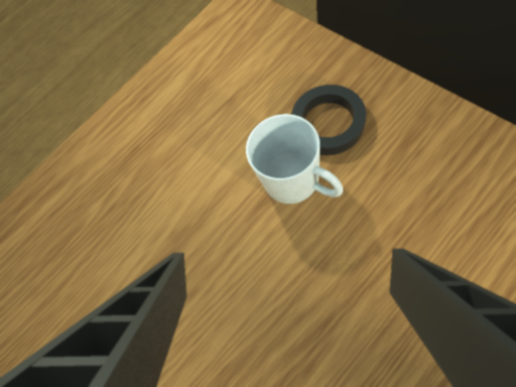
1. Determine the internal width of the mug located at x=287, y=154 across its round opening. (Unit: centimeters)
8.8
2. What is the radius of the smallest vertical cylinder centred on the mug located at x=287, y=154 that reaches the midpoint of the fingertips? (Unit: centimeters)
20.1
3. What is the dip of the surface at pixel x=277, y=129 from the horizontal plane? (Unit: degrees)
88
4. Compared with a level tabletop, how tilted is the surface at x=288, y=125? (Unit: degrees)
88
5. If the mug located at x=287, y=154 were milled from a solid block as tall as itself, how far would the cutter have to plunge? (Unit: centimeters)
9.4
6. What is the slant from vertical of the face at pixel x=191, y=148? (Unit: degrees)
90
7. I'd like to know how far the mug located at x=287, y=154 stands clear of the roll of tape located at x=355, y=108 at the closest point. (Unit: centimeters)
0.8
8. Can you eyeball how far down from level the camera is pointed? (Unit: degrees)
66
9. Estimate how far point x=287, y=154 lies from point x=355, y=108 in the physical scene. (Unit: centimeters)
12.1
